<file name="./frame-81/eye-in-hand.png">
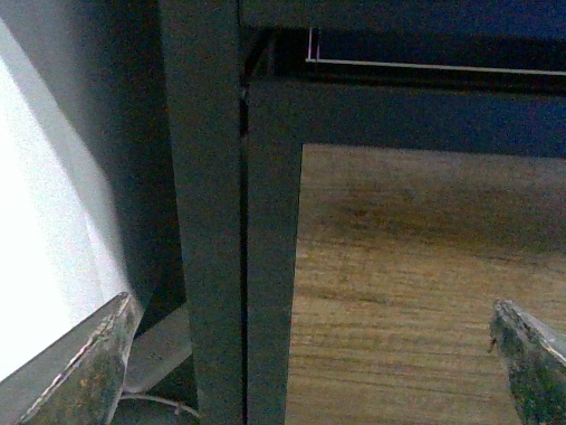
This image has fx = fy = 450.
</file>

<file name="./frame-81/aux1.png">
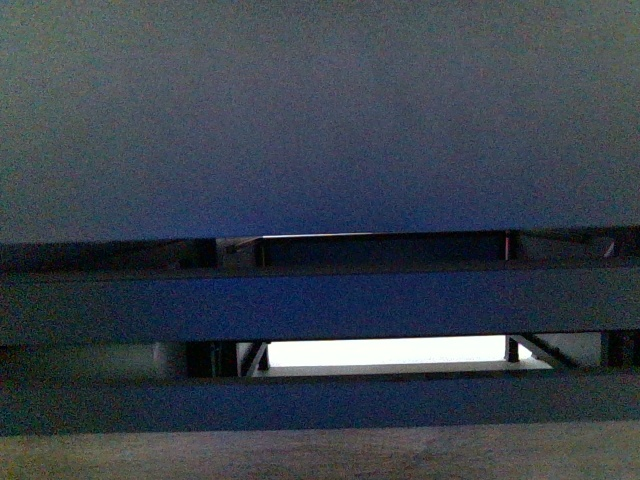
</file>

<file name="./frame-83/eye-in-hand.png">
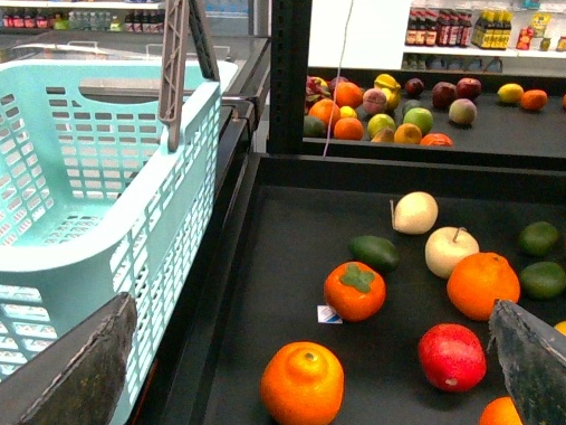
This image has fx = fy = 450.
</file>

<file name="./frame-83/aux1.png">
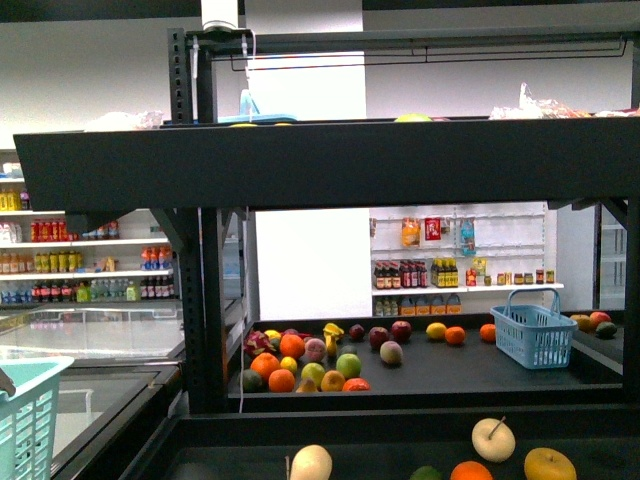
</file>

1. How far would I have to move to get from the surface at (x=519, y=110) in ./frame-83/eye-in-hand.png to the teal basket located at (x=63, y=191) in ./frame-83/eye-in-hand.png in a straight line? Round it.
Close to 1.51 meters.
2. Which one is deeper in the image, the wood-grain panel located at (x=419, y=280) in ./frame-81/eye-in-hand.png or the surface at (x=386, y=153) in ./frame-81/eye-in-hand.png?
The wood-grain panel located at (x=419, y=280) in ./frame-81/eye-in-hand.png, it's more distant.
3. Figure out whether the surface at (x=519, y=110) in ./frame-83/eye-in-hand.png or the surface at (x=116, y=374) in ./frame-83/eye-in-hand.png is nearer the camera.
The surface at (x=116, y=374) in ./frame-83/eye-in-hand.png is closer to the camera.
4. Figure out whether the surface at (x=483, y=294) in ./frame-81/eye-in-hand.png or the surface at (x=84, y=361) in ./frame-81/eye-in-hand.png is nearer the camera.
The surface at (x=84, y=361) in ./frame-81/eye-in-hand.png is nearer the lens.
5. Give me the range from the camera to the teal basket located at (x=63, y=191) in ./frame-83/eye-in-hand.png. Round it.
0.56 meters from the camera.
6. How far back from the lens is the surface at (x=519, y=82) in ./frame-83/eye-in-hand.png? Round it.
The surface at (x=519, y=82) in ./frame-83/eye-in-hand.png sits about 1.67 meters away.
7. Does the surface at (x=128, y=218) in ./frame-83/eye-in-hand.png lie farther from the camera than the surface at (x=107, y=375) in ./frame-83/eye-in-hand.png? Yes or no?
Yes
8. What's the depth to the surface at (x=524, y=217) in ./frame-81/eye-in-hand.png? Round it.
It's roughly 0.25 meters from the lens.
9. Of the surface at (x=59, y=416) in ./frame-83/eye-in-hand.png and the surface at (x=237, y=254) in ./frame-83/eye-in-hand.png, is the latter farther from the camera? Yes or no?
Yes
